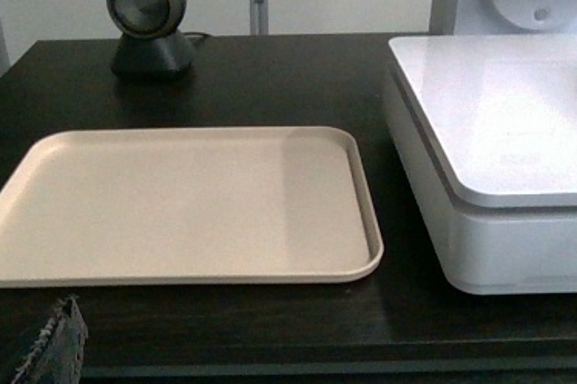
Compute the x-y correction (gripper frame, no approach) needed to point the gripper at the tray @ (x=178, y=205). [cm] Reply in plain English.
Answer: Move the gripper 8.8 cm left and 21.0 cm down.
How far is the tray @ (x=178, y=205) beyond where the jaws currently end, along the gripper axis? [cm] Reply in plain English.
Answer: I'd say 35.4 cm.
